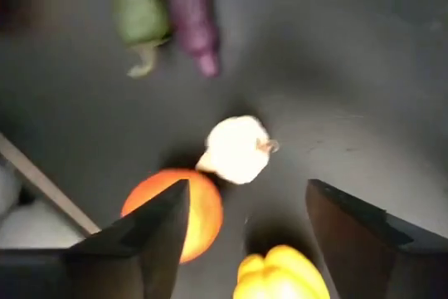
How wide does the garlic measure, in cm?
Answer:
4.5 centimeters wide.
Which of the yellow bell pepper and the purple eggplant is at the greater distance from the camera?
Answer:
The yellow bell pepper, by depth.
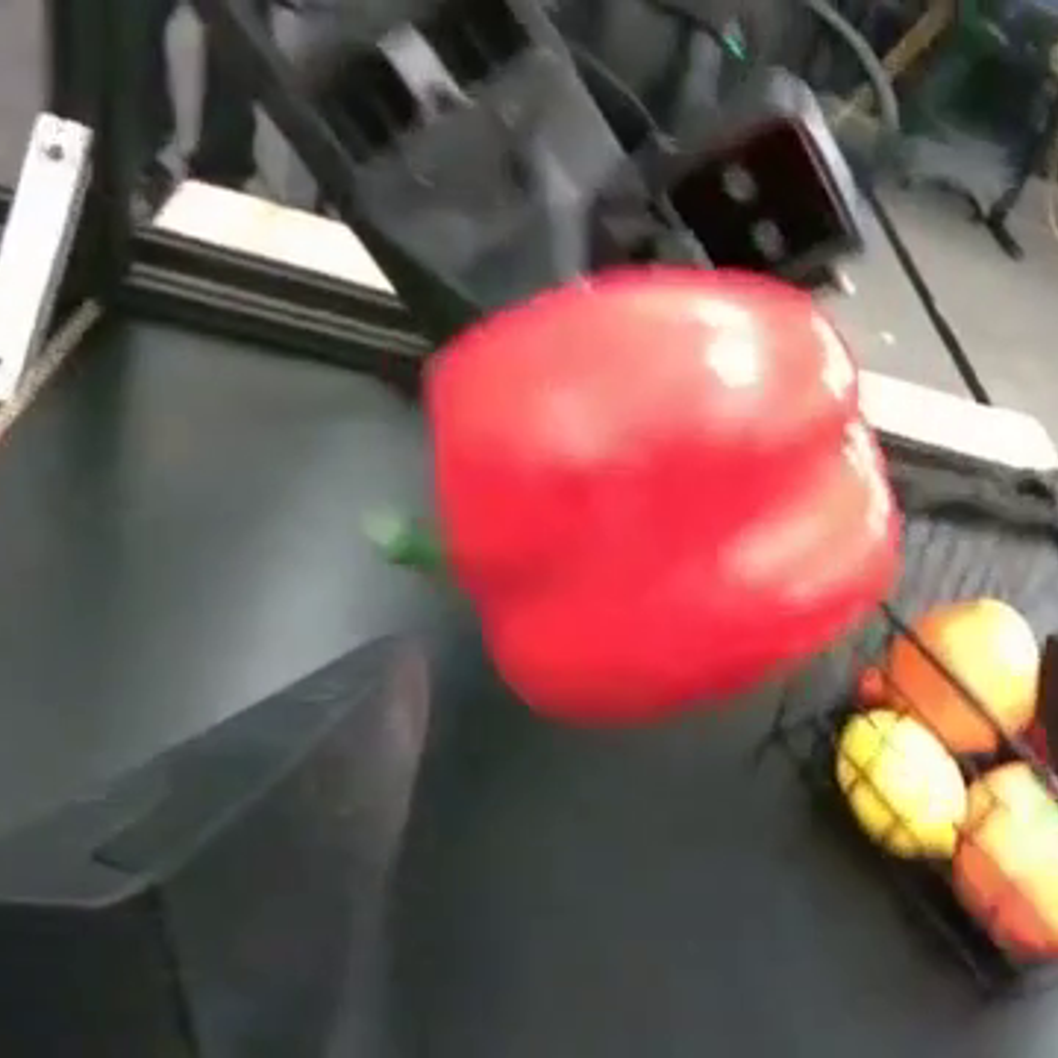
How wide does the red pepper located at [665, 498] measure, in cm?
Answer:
7.1 centimeters wide.
